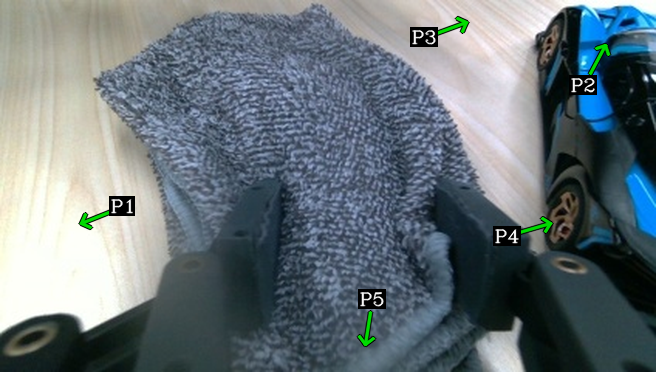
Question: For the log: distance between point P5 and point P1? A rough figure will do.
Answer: Around 11 cm.

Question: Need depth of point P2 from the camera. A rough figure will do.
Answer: The depth is 13 cm.

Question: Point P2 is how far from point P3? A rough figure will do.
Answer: About 7 cm, straight-line.

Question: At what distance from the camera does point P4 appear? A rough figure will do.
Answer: Depth: 11 cm.

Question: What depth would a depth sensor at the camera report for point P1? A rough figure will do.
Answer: Somewhere near 12 cm.

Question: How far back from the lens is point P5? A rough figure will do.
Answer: Roughly 8 cm from the viewpoint.

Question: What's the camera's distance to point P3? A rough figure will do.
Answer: Close to 18 cm.

